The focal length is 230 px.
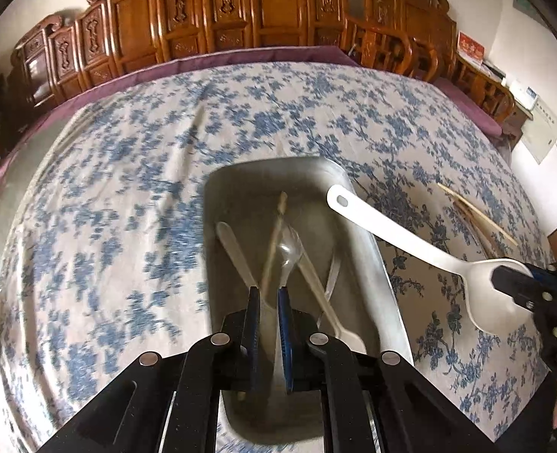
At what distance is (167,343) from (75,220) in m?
0.21

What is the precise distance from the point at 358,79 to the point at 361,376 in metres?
0.57

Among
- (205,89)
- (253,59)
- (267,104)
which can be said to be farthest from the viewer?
(253,59)

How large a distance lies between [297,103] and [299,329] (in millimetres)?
363

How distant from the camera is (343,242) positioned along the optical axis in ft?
0.70

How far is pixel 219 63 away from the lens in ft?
2.40

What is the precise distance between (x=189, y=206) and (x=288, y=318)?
182 millimetres

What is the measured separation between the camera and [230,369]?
0.07 m

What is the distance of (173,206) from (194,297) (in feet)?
0.34

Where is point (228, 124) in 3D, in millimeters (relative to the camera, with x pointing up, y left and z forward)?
(150, 72, 312)

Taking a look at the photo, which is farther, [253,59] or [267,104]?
[253,59]

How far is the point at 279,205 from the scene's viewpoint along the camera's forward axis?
0.23 m

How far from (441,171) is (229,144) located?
316 mm

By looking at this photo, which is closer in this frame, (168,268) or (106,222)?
(168,268)

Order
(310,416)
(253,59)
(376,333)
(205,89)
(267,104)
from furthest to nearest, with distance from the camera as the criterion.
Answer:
(253,59) > (205,89) > (267,104) > (376,333) > (310,416)

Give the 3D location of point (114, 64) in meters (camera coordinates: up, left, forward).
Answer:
(0.839, 0.813, 0.740)

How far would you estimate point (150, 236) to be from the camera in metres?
0.21

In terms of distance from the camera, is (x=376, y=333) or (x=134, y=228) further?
(x=134, y=228)

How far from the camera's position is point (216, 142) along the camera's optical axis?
287 millimetres

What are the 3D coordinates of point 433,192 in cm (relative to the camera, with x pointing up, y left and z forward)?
(4.8, -20.9, 26.3)

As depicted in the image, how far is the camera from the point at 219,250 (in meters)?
0.20

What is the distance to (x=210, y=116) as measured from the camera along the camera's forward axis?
12.78 inches

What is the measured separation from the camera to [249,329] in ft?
0.28
